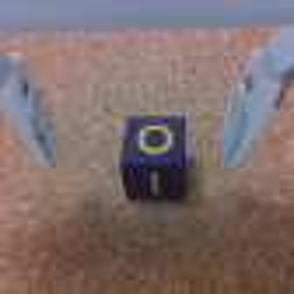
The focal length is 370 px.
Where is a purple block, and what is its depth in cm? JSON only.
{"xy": [155, 159], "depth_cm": 18.5}
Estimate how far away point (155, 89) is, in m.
0.276
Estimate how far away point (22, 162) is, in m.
0.237
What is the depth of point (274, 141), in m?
0.240
